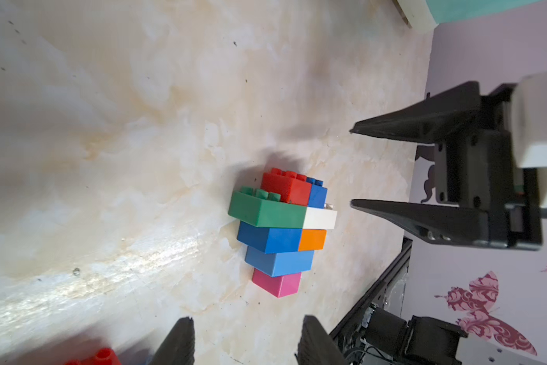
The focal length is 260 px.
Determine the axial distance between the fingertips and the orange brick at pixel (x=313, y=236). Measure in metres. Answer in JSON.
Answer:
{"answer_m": 0.137}
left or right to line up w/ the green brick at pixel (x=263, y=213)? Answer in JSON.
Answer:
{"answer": "right"}
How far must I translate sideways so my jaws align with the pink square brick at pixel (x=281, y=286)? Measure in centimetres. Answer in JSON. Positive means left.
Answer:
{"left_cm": -3.3}
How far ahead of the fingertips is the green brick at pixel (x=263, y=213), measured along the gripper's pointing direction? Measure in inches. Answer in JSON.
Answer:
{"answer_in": 3.9}
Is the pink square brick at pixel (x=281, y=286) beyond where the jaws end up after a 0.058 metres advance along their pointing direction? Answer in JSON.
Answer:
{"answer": true}
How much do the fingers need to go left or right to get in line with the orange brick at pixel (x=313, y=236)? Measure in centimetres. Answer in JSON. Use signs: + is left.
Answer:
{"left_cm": -6.5}
